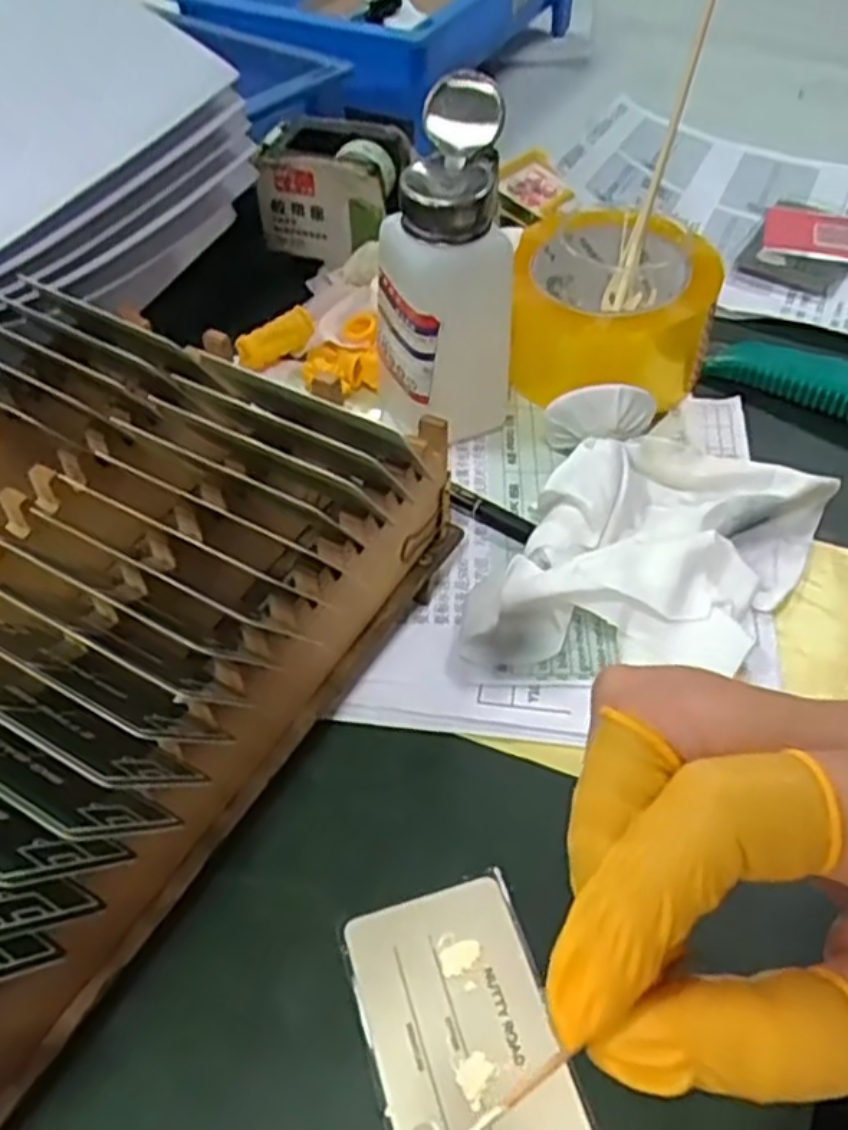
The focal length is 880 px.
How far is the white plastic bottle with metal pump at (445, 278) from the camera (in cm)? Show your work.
Opposite edges: (452, 72), (452, 443)
Actual span ≈ 16.8 cm
Span in the image = 443 - 72 = 371 px
Depth = focal length · actual span / span in the image = 880 · 16.8 / 371 = 39.8 cm
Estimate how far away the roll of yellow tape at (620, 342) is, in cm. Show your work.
Opposite edges: (512, 291), (721, 291)
Actual span ≈ 10.9 cm
Span in the image = 721 - 512 = 209 px
Depth = focal length · actual span / span in the image = 880 · 10.9 / 209 = 45.9 cm
